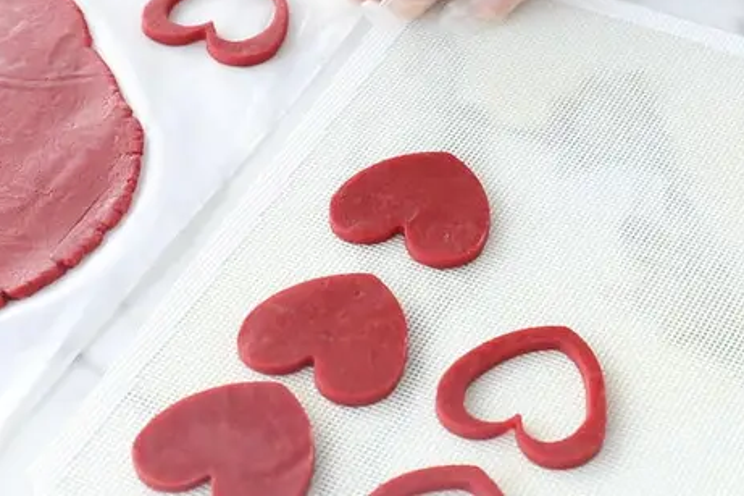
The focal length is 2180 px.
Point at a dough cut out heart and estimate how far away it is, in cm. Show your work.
Position in the image: (331, 336)
Endpoints: (242, 325), (407, 346)
Apparent span = sqrt((407 - 242)^2 + (346 - 325)^2) = 166 px
Actual span ≈ 6.2 cm
Distance from the camera = focal length * actual span / apparent span = 2180 * 6.2 / 166 = 81.4 cm
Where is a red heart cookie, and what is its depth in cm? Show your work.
Position in the image: (526, 441)
Endpoints: (441, 378), (606, 414)
Apparent span = sqrt((606 - 441)^2 + (414 - 378)^2) = 169 px
Actual span ≈ 6.1 cm
Distance from the camera = focal length * actual span / apparent span = 2180 * 6.1 / 169 = 78.7 cm
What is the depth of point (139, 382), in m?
0.807
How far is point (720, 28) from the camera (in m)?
0.930
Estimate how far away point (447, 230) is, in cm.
84.4
